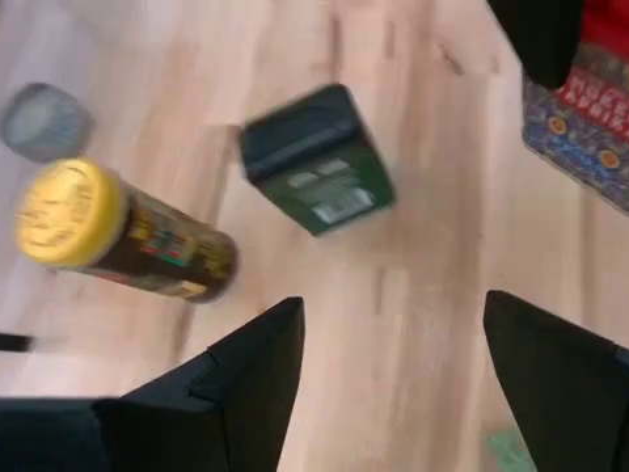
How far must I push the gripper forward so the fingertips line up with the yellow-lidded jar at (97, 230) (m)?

0.069

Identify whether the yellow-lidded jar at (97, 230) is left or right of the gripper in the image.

left

